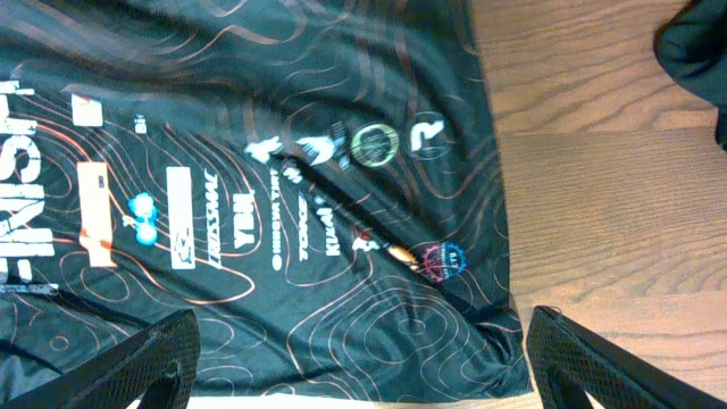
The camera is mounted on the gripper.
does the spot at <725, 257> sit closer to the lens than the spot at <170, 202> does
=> no
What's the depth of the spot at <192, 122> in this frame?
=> 33.0 cm
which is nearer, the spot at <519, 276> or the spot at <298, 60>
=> the spot at <298, 60>
